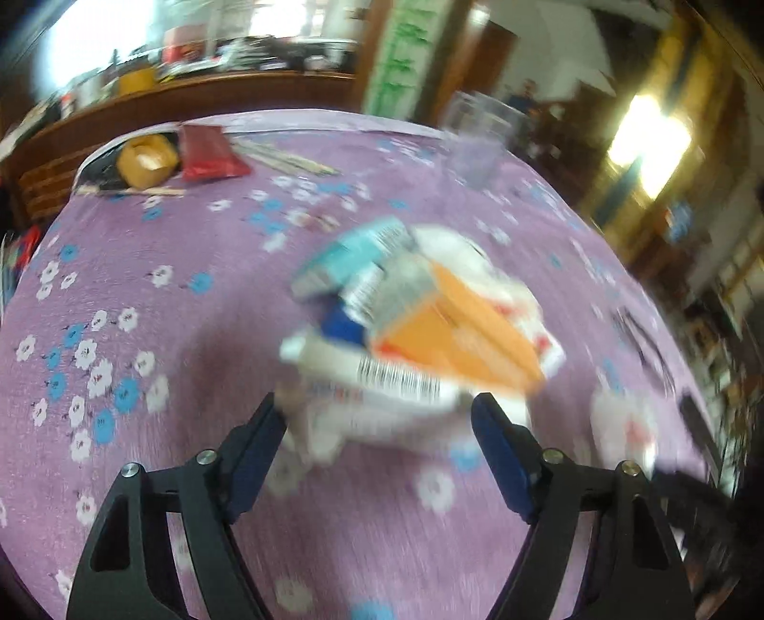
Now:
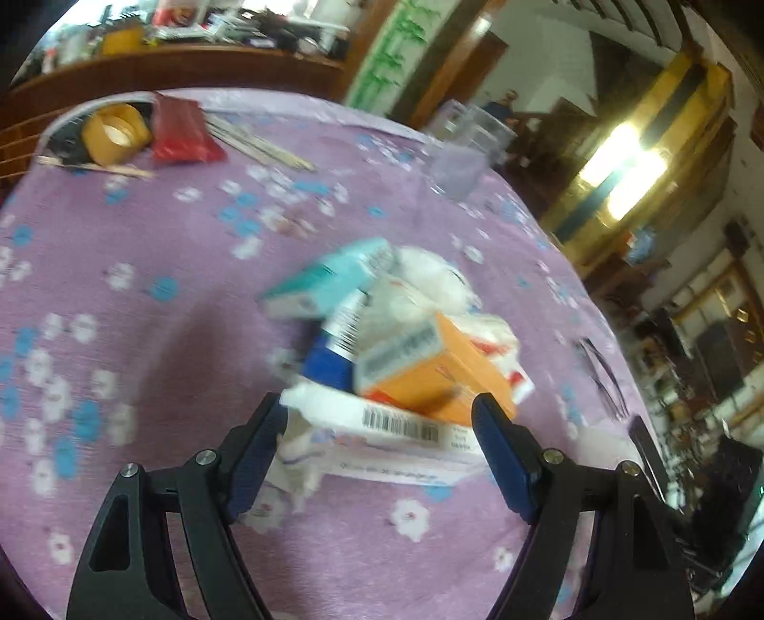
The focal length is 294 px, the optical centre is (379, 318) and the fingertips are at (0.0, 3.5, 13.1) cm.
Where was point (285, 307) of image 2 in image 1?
[306, 284]
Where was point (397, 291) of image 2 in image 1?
[408, 261]
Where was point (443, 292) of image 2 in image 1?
[460, 263]
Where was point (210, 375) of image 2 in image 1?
[241, 349]
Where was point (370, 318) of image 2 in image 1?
[385, 289]
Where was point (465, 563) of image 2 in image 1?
[494, 540]
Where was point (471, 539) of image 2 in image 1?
[501, 513]
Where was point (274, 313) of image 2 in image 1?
[298, 292]
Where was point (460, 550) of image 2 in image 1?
[489, 525]
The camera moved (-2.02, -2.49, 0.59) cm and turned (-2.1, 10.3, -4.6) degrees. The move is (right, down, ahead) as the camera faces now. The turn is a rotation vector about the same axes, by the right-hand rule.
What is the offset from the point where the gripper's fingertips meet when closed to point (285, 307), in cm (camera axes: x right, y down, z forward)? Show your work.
Same point in image 1: (306, 284)
Lens distortion: small
Corrected for the turn = (306, 284) rotated by (2.1, -10.3, 4.6) degrees = (250, 262)
Parallax in y = 262 - 307 = -45 px
Pixels from centre = 262 - 318 = -56 px
Depth = (focal length * move down - pixels from centre * move ahead) / parallax = (294 * (-2.49) - (-56) * 0.59) / (-45) = (-732.06 - (-33.04)) / (-45) = -699.02 / (-45) = 15.5 cm
Right of the camera ~ -5.2 cm
Down from the camera ~ -0.6 cm
Offset = (right, down, depth) - fingertips = (-5.2, -0.6, 15.5) - (0.0, 3.5, 13.1) = (-5.2, -4.1, 2.4) cm
Between the fingers? no
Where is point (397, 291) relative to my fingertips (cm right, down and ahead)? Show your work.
Same point in image 1: (408, 261)
Lens distortion: small
Corrected for the turn = (408, 261) rotated by (2.1, -10.3, 4.6) degrees = (360, 250)
Parallax in y = 250 - 291 = -41 px
Pixels from centre = 250 - 318 = -68 px
Depth = (focal length * move down - pixels from centre * move ahead) / parallax = (294 * (-2.49) - (-68) * 0.59) / (-41) = (-732.06 - (-40.12)) / (-41) = -691.94 / (-41) = 16.9 cm
Right of the camera = (x - centre x) * depth / focal length = (397 - 379) * 16.9 / 294 = 1.0 cm
Down from the camera = (y - centre y) * depth / focal length = (291 - 318) * 16.9 / 294 = -1.6 cm
Offset = (right, down, depth) - fingertips = (1.0, -1.6, 16.9) - (0.0, 3.5, 13.1) = (1.0, -5.1, 3.8) cm
Between the fingers? no
